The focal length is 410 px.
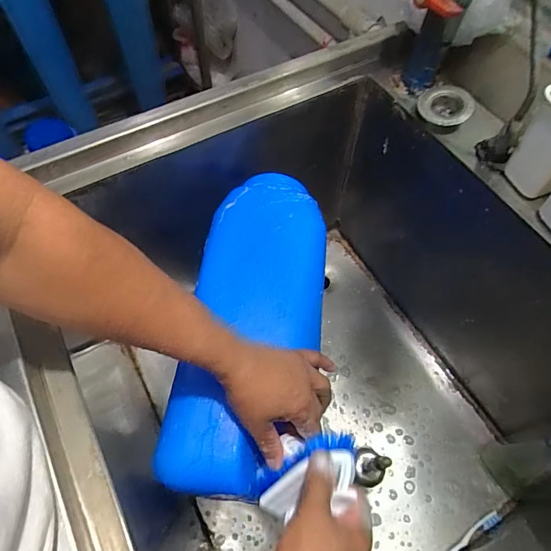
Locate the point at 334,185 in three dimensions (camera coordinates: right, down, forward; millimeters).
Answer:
(116, -176, 810)

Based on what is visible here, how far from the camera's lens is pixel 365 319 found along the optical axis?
0.884 metres

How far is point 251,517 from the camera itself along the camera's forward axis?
68.7cm

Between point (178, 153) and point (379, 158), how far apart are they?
0.469 metres

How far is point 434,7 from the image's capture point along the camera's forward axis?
0.508 m

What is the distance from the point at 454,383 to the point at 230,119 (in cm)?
63.8

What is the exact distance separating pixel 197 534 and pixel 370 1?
3.716 feet

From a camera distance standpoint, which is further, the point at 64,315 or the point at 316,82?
the point at 316,82

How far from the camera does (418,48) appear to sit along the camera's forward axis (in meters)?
0.588

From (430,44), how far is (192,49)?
4.330 feet

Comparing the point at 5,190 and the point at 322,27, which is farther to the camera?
the point at 322,27

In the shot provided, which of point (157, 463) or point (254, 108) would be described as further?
point (254, 108)

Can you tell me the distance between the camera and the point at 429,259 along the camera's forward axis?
3.060 feet

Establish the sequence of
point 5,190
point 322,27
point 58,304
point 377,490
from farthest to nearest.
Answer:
point 322,27 → point 377,490 → point 58,304 → point 5,190

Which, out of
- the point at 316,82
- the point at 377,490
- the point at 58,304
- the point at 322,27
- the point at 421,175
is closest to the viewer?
the point at 58,304

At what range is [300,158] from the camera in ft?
2.315

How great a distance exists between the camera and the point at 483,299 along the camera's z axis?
0.920m

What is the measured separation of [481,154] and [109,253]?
19.22 inches

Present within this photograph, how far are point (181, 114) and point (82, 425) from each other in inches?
15.56

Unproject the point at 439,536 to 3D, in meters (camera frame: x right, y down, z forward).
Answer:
(0.267, 0.425, 0.673)

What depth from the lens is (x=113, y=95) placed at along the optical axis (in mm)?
1573

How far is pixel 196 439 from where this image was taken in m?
0.423

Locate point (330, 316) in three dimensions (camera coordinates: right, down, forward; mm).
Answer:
(120, 89, 892)
